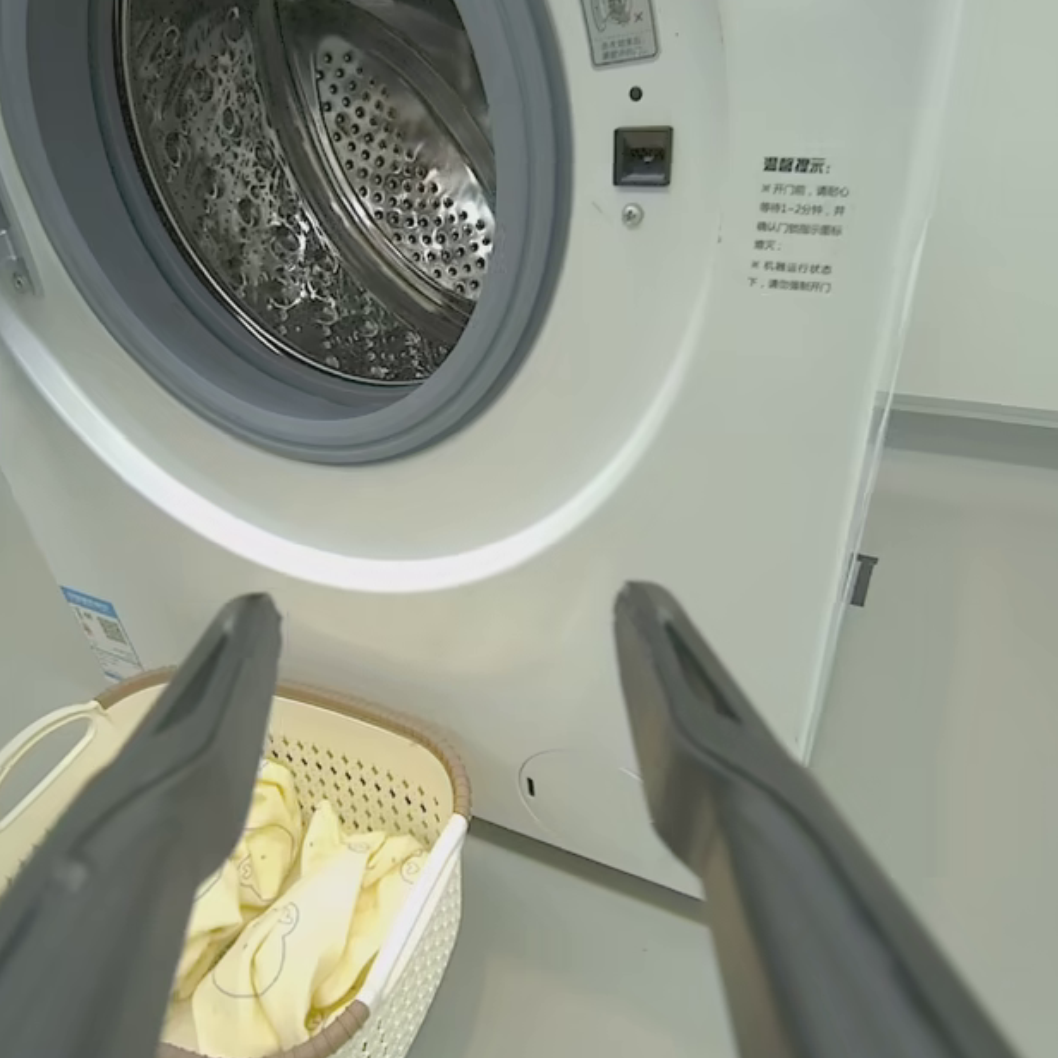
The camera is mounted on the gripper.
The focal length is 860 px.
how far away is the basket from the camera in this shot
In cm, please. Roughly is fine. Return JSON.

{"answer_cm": 55}

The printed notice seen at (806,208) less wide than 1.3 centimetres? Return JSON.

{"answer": false}

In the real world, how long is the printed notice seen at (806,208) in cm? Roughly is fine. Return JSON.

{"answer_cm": 5}

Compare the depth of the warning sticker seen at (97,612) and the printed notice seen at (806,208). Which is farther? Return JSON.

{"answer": "warning sticker"}

